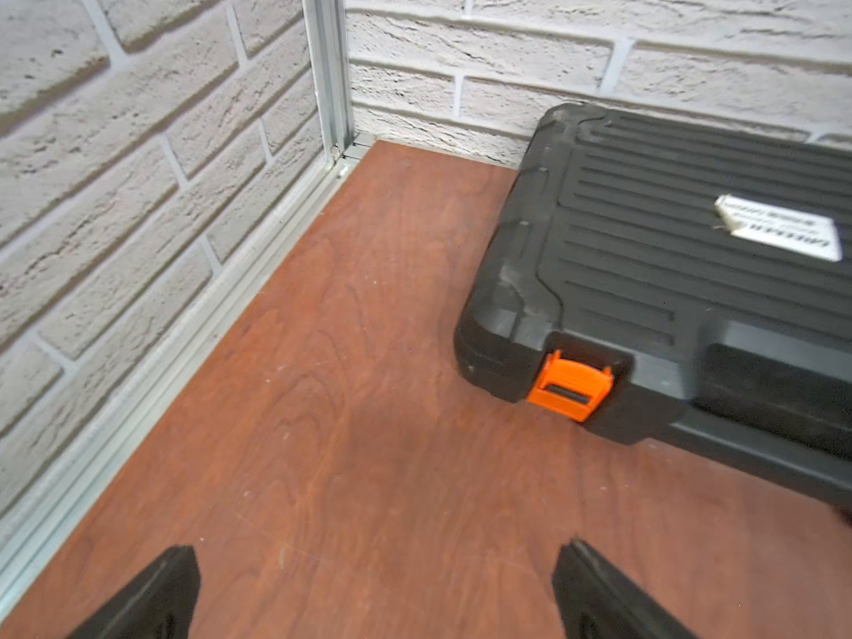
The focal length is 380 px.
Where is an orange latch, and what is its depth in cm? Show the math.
Pixel: (571, 389)
Opposite edges: (540, 372), (603, 398)
Size in the image = √((603 − 540)² + (398 − 372)²) = 68 px
True size ≈ 3.7 cm
Depth = focal length × true size / size in the image = 380 × 3.7 / 68 = 20.7 cm
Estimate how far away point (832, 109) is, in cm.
30.1
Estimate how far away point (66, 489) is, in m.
0.28
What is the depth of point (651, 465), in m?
0.24
